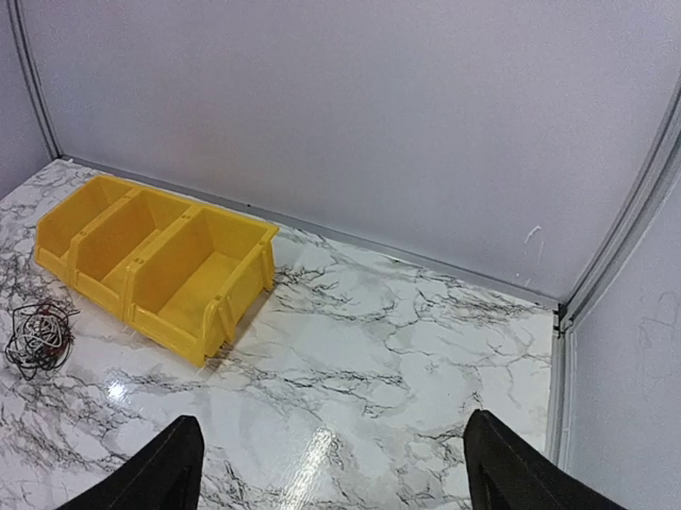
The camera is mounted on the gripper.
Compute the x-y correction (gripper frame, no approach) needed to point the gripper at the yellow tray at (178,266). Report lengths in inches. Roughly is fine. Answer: Left 8 in / down 5 in.
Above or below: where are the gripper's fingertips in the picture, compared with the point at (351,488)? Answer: Above.
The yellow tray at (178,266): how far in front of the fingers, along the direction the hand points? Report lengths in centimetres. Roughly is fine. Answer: ~32 cm.
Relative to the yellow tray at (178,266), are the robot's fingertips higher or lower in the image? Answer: Lower.
